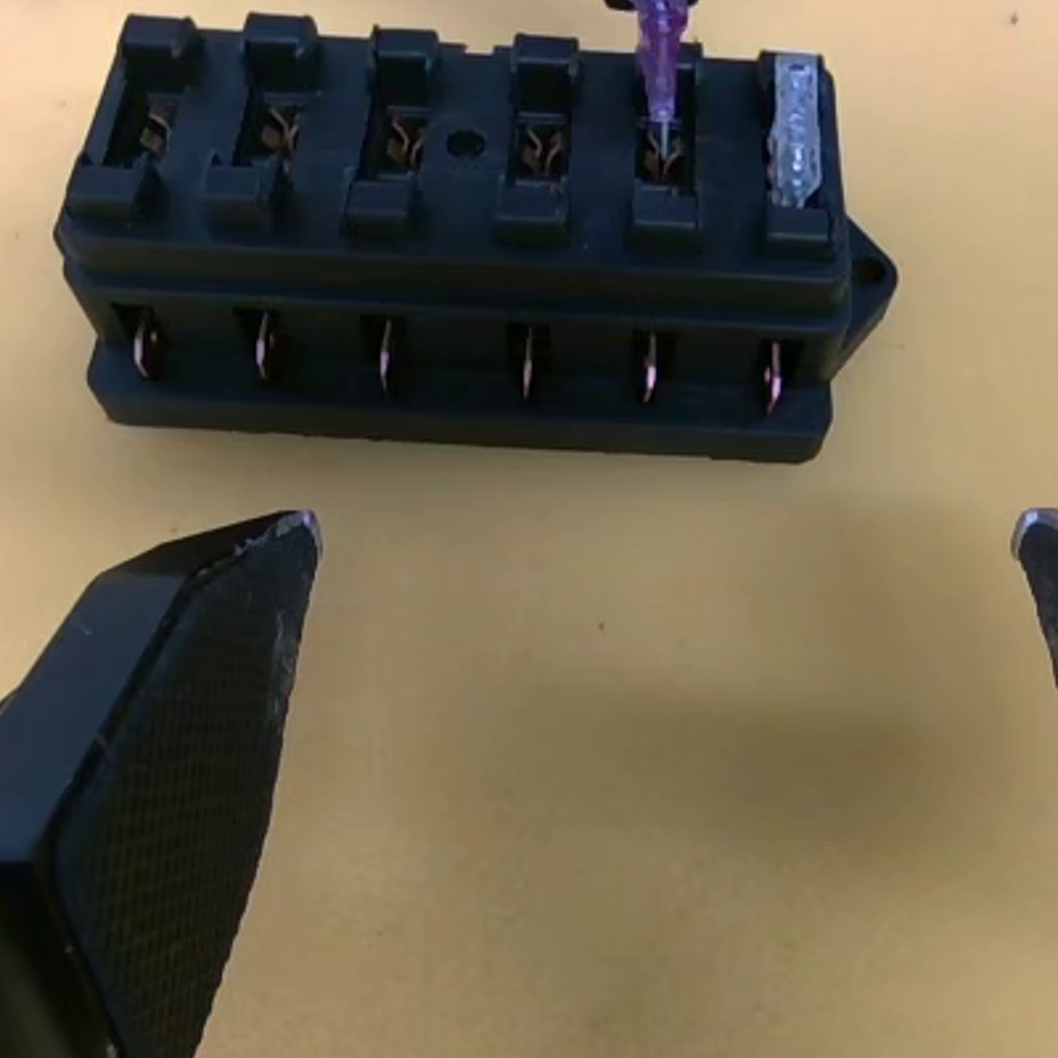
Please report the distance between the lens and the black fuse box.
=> About 11.3 centimeters
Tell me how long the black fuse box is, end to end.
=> About 10.0 centimeters
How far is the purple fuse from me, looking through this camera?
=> About 10.9 centimeters
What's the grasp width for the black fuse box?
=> About 4.7 centimeters
